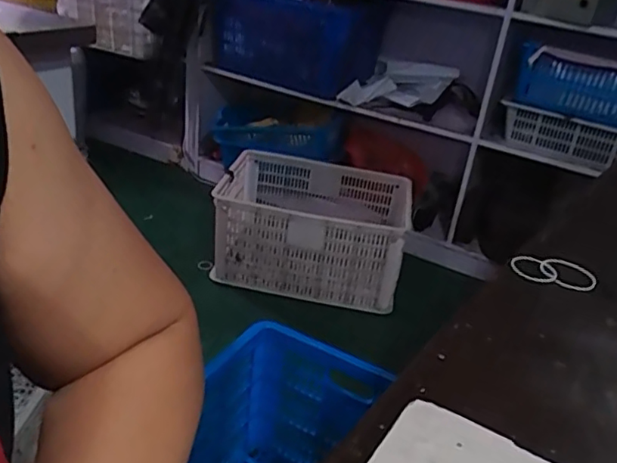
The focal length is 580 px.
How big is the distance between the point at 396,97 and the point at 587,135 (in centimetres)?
63.5

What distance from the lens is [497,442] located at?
0.40m

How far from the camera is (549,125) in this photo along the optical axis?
149.5 centimetres

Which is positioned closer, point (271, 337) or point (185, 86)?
point (271, 337)

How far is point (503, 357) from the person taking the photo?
48.6 centimetres

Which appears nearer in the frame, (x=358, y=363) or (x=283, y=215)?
(x=358, y=363)

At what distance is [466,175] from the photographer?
6.242 ft

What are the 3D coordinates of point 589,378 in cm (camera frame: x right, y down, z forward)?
(22.9, 12.0, 47.3)

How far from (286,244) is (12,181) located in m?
1.42

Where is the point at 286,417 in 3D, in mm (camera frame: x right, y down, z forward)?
(-46, 384, 1198)

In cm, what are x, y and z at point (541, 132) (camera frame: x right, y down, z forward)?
(62.1, -26.5, 154.6)

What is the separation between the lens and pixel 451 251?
1864mm

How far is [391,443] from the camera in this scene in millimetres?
385

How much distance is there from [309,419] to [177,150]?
141.3 cm

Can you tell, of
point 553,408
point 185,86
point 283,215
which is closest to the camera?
point 553,408

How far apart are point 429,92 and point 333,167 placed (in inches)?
15.22

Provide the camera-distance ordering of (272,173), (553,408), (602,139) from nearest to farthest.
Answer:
(553,408)
(602,139)
(272,173)

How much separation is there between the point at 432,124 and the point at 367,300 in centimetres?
58.0

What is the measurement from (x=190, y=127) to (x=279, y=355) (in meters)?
1.33

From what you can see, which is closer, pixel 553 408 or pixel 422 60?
pixel 553 408

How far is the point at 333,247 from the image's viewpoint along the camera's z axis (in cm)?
166.8

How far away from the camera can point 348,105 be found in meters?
1.90

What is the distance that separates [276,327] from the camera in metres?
1.11
